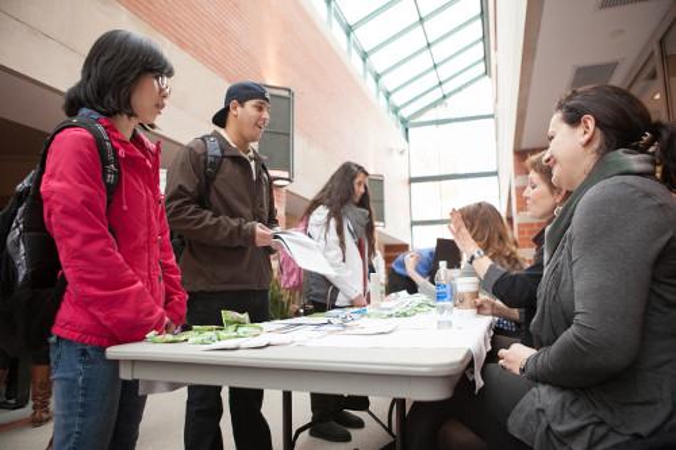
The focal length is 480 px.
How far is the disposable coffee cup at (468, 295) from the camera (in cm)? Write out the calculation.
Edge pixels: (466, 276), (466, 309)
Real size ≈ 14.1 cm
Size in the image = 309 - 276 = 33 px
Depth = focal length * real size / size in the image = 480 * 14.1 / 33 = 205.1 cm
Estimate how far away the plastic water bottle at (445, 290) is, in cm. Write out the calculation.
Edge pixels: (441, 260), (445, 328)
Real size ≈ 25.6 cm
Size in the image = sqrt((445 - 441)^2 + (328 - 260)^2) = 68 px
Depth = focal length * real size / size in the image = 480 * 25.6 / 68 = 180.7 cm
